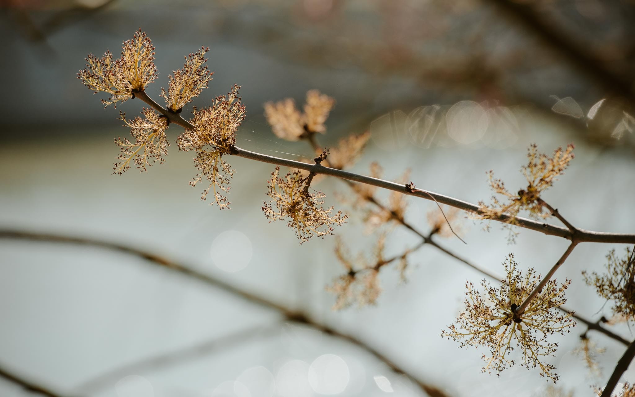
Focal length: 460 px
**Question:** What's the depth of the sunlit dried blossom @ 512,325 in this frame?
**Answer:** 318 millimeters.

**Question:** How wide is the thin plant stem @ 546,278, so I know how far to open the claw?
**Answer:** 4 millimeters.

**Question:** Let's figure out how wide the sunlit dried blossom @ 512,325 is.
**Answer:** 88 millimeters.

